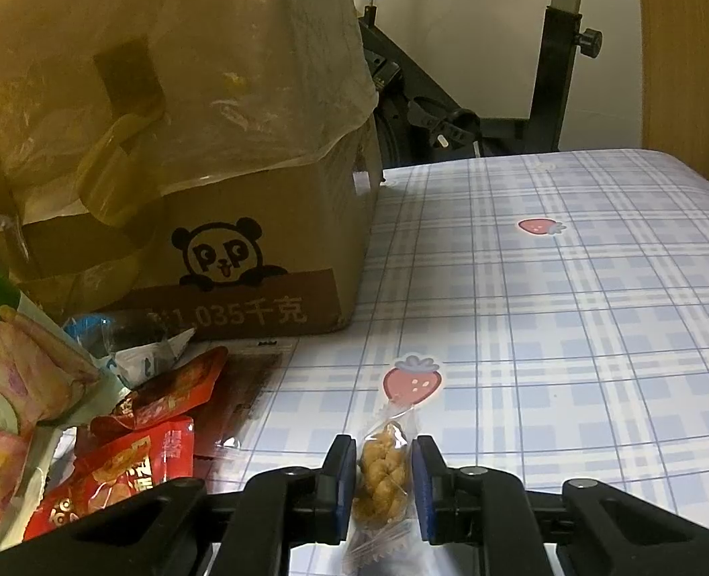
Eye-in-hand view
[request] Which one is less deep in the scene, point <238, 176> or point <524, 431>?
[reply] I'd say point <524, 431>.
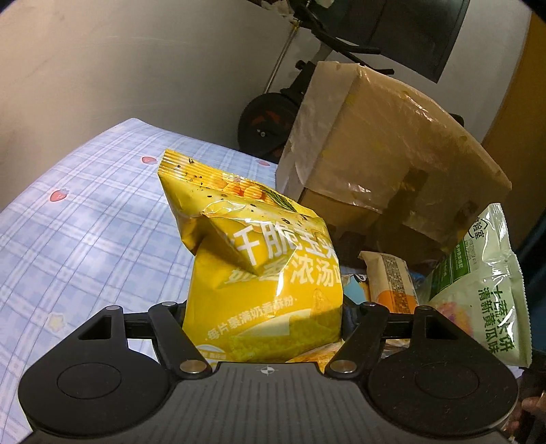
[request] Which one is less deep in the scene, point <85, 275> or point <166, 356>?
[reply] I'd say point <166, 356>.
